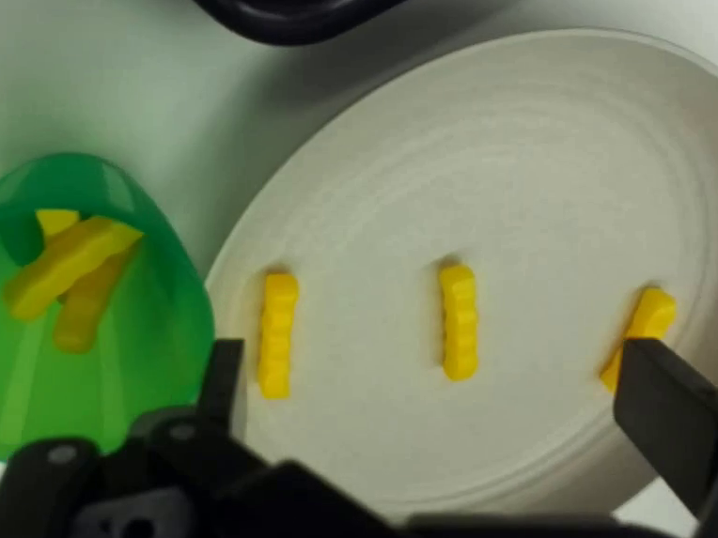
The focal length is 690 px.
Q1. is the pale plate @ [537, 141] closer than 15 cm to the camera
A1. no

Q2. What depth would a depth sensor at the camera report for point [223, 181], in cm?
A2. 24.0 cm

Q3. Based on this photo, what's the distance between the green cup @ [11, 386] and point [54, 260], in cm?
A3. 3.9 cm

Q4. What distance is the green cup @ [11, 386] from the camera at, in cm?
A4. 19.3 cm

